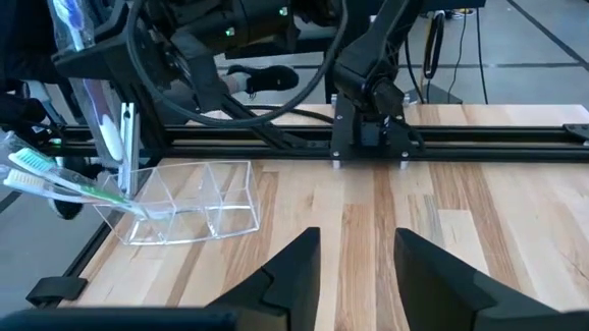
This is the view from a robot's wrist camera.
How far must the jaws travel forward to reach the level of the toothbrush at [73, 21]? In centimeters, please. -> 21.3
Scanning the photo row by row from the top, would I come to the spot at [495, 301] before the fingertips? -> no
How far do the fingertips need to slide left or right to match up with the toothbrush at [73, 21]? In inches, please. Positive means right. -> -8.8
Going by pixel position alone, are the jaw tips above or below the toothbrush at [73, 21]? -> below
